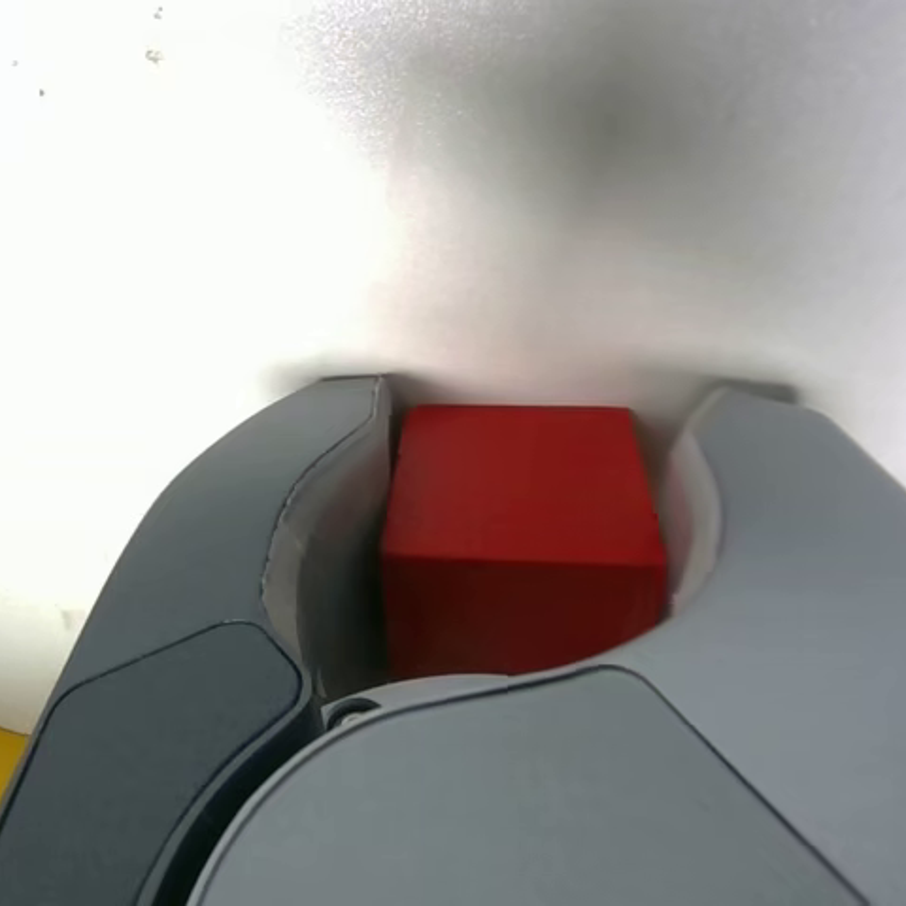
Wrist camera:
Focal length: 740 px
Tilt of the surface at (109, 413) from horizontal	0 degrees
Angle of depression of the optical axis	54 degrees
